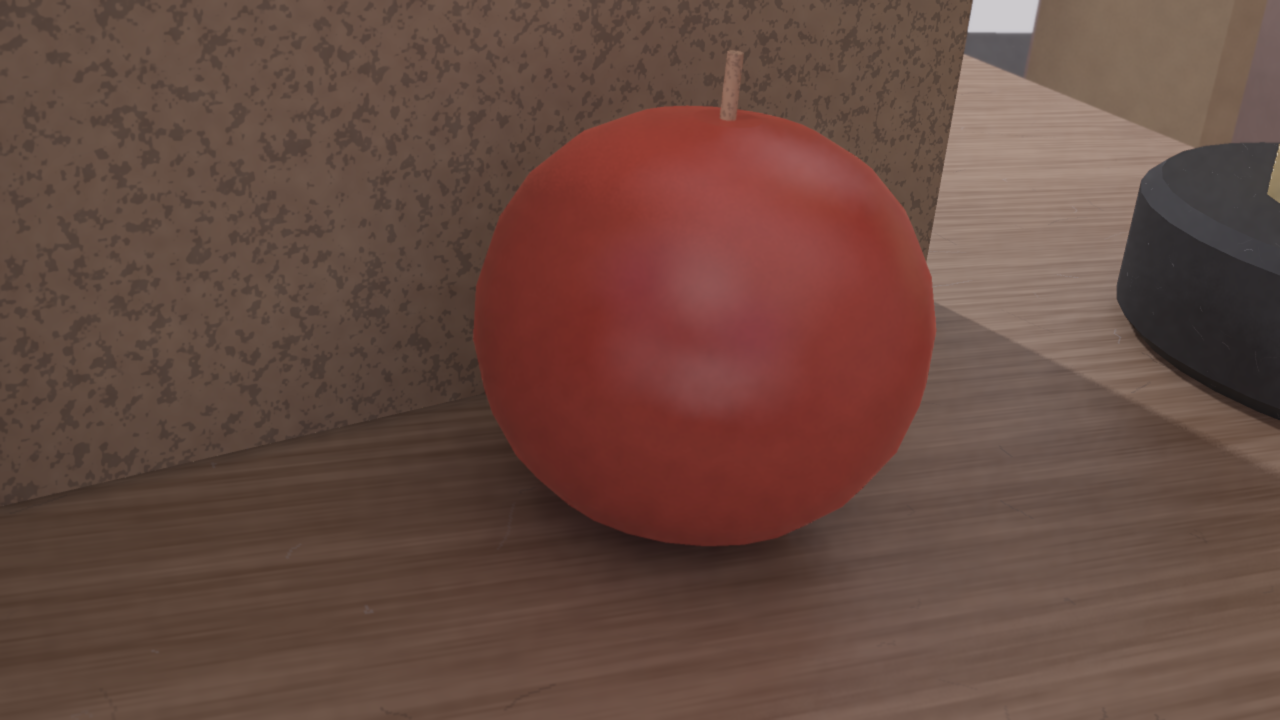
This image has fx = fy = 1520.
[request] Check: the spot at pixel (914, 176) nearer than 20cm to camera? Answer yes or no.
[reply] No.
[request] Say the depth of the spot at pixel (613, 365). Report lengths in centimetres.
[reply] 21.2
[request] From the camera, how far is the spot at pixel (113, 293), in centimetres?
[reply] 23.6
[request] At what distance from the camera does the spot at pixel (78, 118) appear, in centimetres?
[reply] 22.2
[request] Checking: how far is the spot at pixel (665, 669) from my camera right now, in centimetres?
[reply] 21.5
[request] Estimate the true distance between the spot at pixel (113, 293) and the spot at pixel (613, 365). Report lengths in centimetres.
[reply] 8.2
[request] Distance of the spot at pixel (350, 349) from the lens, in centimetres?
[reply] 26.8
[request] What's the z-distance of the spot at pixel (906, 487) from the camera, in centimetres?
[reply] 27.4
